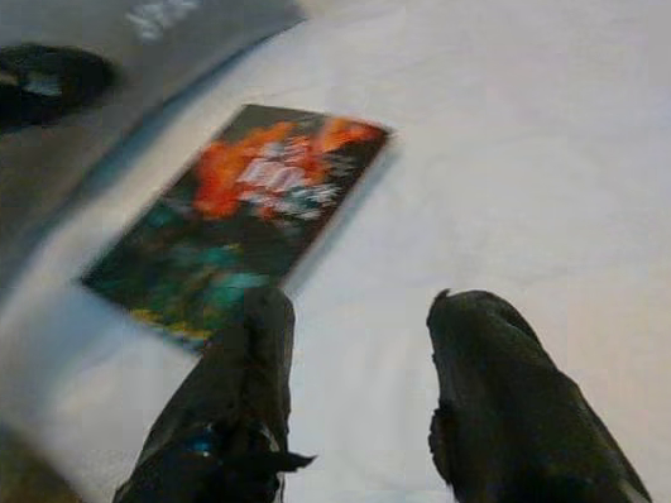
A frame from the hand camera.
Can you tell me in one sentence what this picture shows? A blurry view past two black gripper fingers shows a book with a dark, orange and green cover lying on a white surface, with a grey area and a dark object at the upper left.
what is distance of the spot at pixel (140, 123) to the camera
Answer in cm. Along the camera's viewing axis, the spot at pixel (140, 123) is 44.5 centimeters out.
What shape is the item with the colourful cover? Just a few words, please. Flat and rectangular
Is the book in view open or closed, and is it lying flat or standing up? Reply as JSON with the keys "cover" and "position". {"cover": "closed", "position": "lying flat"}
